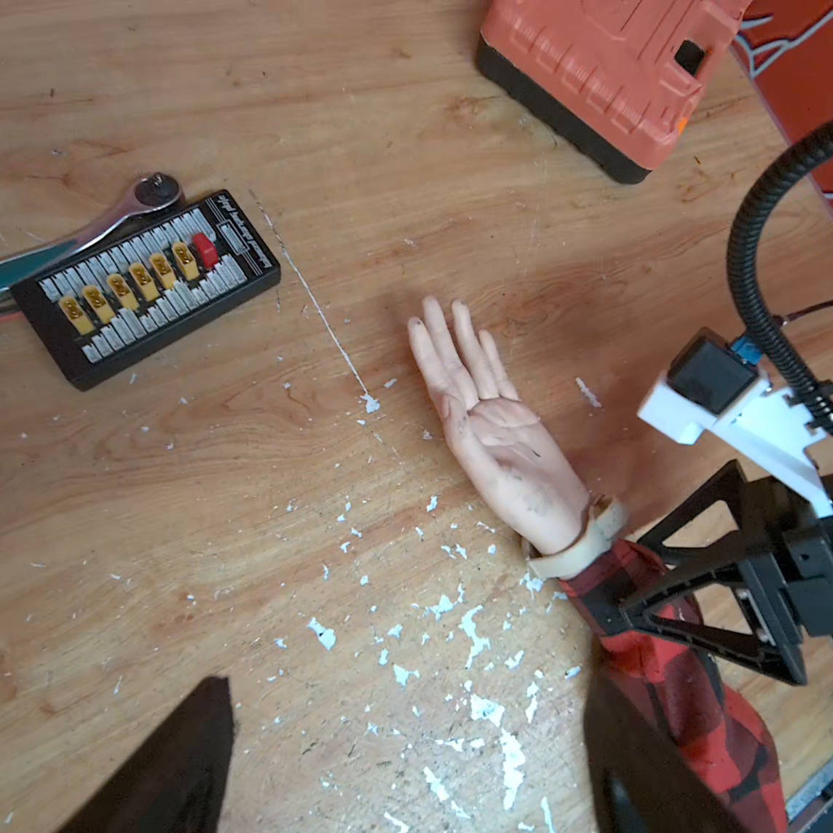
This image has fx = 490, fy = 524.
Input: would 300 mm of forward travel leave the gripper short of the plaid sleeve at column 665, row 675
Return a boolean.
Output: False
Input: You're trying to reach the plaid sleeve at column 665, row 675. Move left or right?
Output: right
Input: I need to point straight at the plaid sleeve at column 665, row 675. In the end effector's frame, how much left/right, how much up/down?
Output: 155 mm right, 168 mm down
